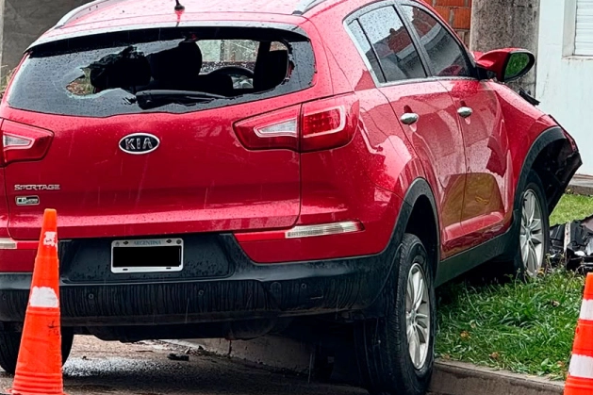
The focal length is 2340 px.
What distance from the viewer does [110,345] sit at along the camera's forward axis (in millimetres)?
13873

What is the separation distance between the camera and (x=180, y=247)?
1006 centimetres

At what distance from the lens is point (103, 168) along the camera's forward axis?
400 inches

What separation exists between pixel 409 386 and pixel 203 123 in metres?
1.71

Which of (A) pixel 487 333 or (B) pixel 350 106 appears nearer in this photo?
(B) pixel 350 106

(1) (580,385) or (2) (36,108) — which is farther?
(2) (36,108)

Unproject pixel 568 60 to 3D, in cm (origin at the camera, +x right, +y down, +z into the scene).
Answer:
(299, -150, 2568)

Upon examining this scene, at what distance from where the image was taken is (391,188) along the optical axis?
10365mm

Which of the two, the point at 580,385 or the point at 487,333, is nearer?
the point at 580,385

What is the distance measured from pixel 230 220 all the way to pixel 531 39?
20.4 ft

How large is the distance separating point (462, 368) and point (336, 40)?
72.9 inches

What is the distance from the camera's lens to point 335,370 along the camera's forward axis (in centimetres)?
1230

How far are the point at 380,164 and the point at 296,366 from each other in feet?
8.42

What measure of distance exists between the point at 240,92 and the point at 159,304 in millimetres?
983

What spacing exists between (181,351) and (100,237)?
3632 mm

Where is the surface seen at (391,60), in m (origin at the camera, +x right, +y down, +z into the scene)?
(0.46, -0.66, 11.34)

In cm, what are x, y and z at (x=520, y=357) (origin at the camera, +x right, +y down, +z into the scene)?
(110, 79, 1149)

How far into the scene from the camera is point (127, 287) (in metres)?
10.1

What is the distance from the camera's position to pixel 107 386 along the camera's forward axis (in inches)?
446

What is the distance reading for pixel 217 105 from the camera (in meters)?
10.1

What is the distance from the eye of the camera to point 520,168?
13.4 m
